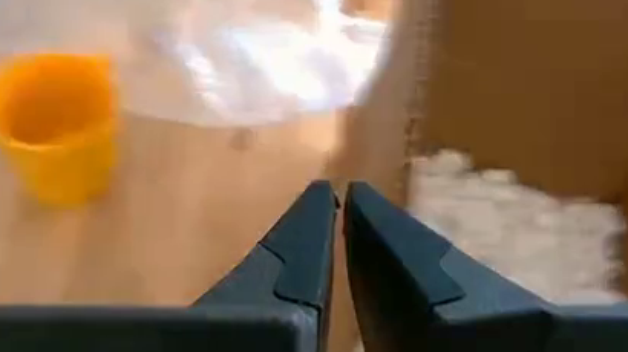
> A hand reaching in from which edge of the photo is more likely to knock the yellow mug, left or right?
Left.
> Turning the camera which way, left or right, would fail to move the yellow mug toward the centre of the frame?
Right.
